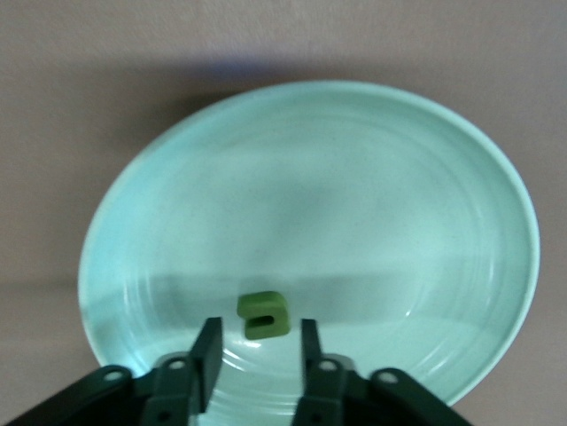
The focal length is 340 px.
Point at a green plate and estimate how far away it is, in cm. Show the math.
Position in the image: (354, 177)
Edges: (79, 280), (537, 224)
Size in pixels = sqrt((537 - 79)**2 + (280 - 224)**2) = 461 px
Real size ~ 18.5 cm
Distance from the camera = focal length * real size / size in pixels = 340 * 18.5 / 461 = 13.6 cm
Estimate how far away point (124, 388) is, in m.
0.106
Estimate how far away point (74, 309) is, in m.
0.173
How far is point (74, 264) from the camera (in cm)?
16.3
